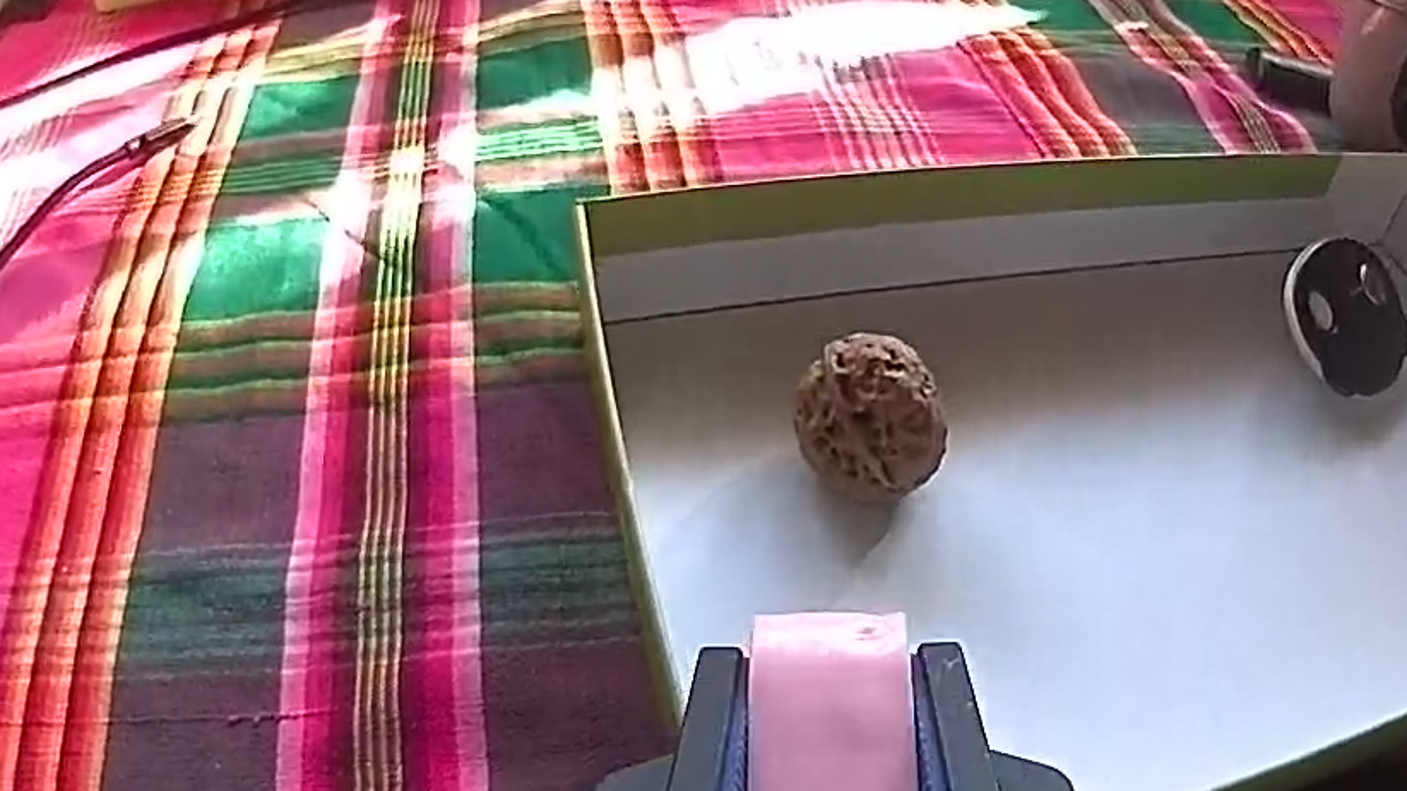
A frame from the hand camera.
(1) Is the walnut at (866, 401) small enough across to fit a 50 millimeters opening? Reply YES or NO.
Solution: YES
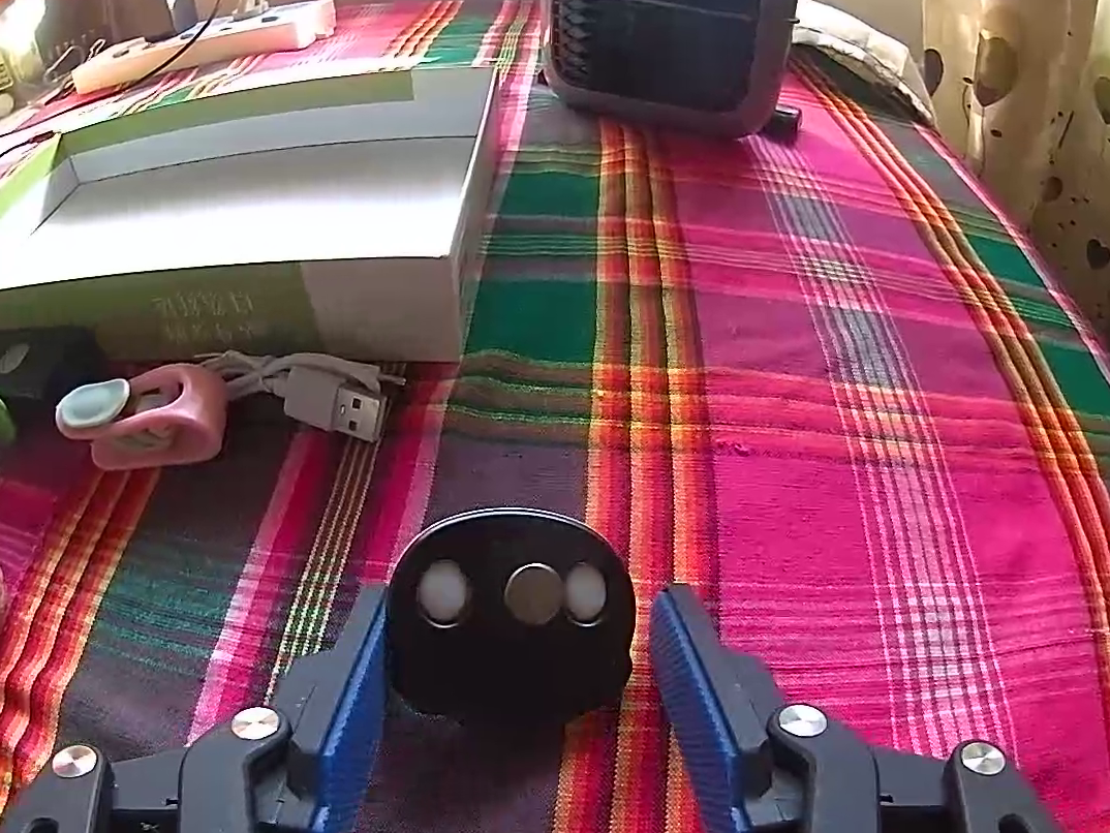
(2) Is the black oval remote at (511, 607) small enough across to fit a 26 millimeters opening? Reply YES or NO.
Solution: NO
